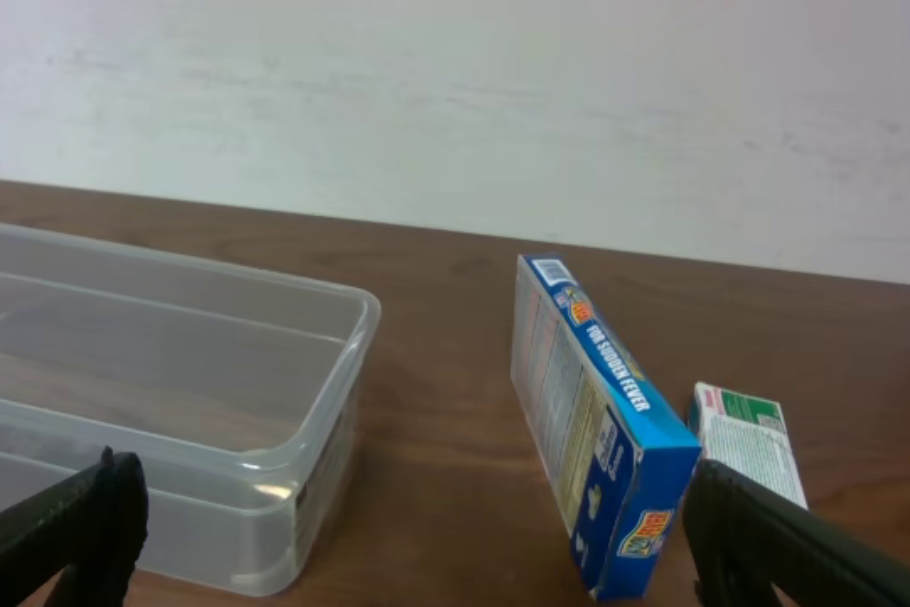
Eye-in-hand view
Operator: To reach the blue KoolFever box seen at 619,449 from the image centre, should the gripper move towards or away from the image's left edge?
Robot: away from
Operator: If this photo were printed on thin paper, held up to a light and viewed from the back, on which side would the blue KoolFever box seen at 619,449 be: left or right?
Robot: left
